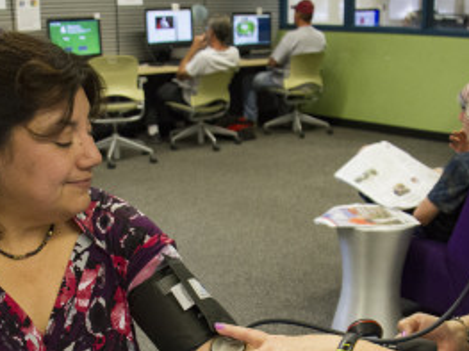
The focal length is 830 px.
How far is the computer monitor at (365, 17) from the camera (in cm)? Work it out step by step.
Edge pixels: (354, 17), (380, 17)
Actual span ≈ 24.8 cm
Span in the image = 380 - 354 = 26 px
Depth = focal length · actual span / span in the image = 830 · 24.8 / 26 = 791.7 cm
